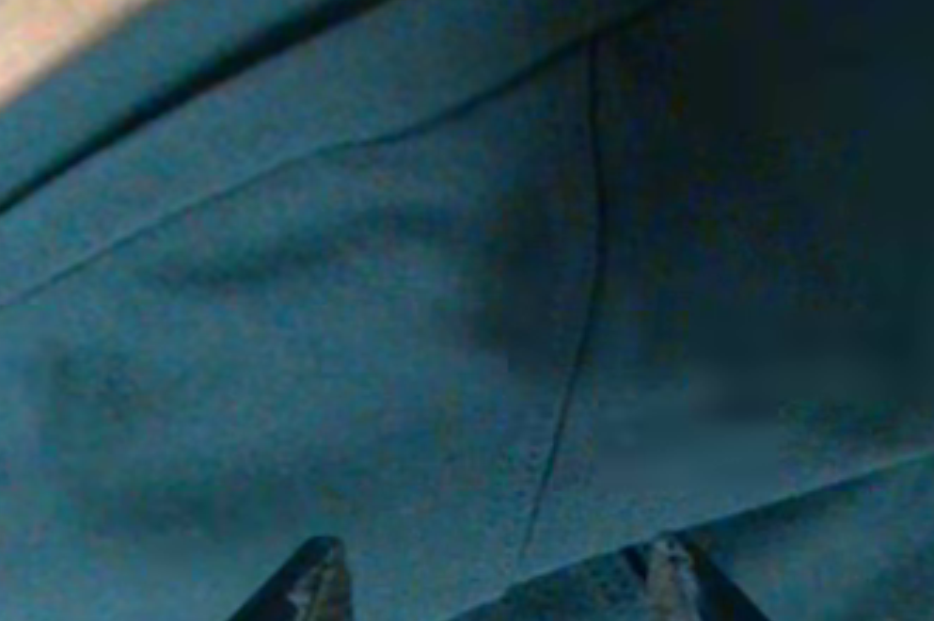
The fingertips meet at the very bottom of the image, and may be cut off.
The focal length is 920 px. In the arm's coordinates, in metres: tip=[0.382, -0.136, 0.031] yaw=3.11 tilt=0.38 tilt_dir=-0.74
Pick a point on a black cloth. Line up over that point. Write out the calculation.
Black cloth: at (698, 182)
Where the gripper would land: (578, 470)
Offset right in the picture ≈ 0.016 m
Offset up in the picture ≈ 0.042 m
Picture right, in the arm's axes = (cos(yaw), sin(yaw)) = (cos(3.11), sin(3.11)) = (-1.000, 0.032)
Picture up, in the arm's axes = (-sin(yaw), cos(yaw)) = (-0.032, -1.000)
Move = offset right * picture right + offset up * picture up = 0.016 * (-1.000, 0.032) + 0.042 * (-0.032, -1.000) = (-0.017, -0.041) m
Target = tip + move = (0.382, -0.136) + (-0.017, -0.041) = (0.365, -0.177) m
Distance to move = sqrt((-0.017)^2 + (-0.041)^2) = 0.044 m
Already lined up (within 0.02 m)? 0.044 >= 0.02, so no
